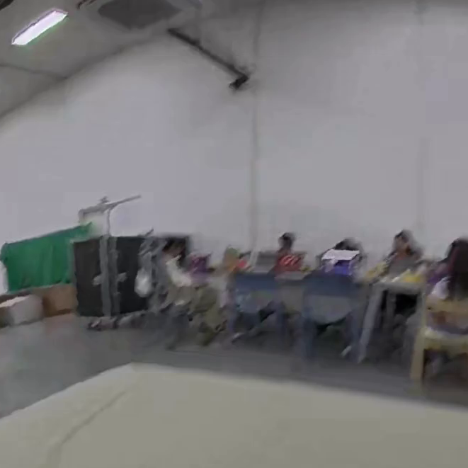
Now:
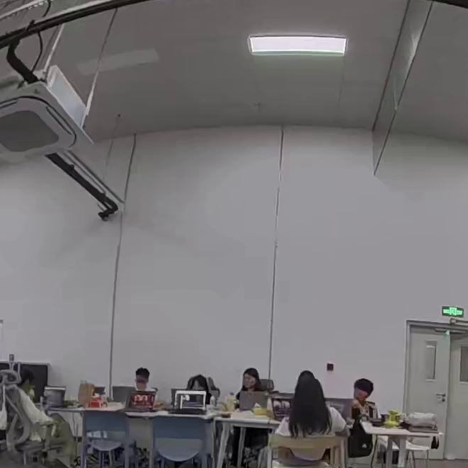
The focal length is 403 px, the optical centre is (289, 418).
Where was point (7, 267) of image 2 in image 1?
[138, 147]
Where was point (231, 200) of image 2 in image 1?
[370, 65]
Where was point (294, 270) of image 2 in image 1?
[443, 136]
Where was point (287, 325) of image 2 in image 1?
[437, 193]
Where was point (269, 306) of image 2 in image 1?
[418, 173]
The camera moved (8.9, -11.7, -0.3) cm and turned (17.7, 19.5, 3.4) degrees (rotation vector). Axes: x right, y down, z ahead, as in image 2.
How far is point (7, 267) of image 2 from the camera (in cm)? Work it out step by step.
In image 1: (138, 147)
Lens distortion: too large to triangulate
Depth by eye ≈ 603.0 cm
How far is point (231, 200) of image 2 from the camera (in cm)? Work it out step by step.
In image 1: (370, 65)
Lens distortion: too large to triangulate
Depth by eye ≈ 586.7 cm
